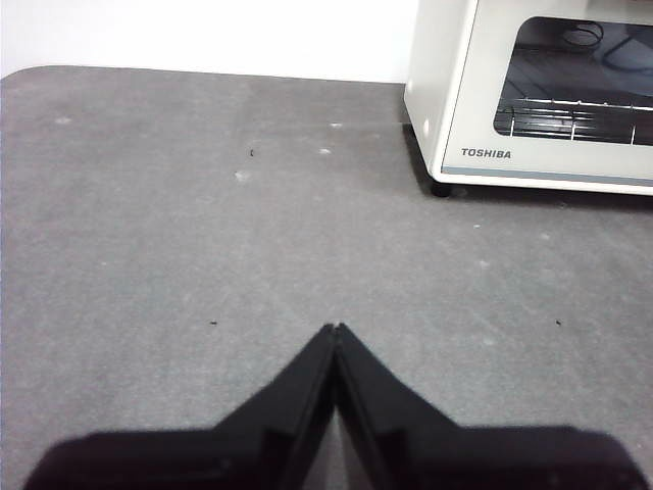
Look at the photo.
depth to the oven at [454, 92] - 350 mm.
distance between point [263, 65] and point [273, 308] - 483 mm.
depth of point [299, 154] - 470 mm.
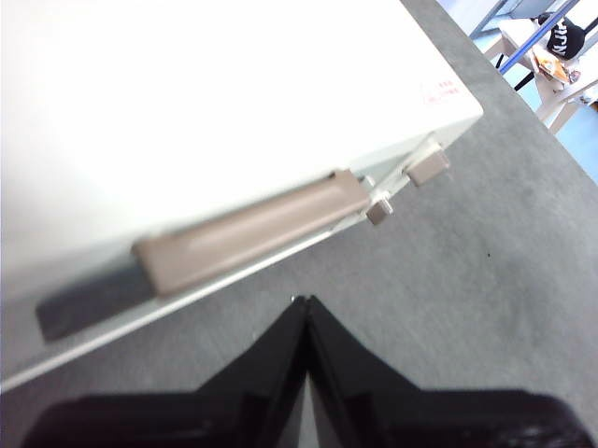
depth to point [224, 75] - 243 mm.
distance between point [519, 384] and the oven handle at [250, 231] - 425 mm.
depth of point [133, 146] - 200 mm.
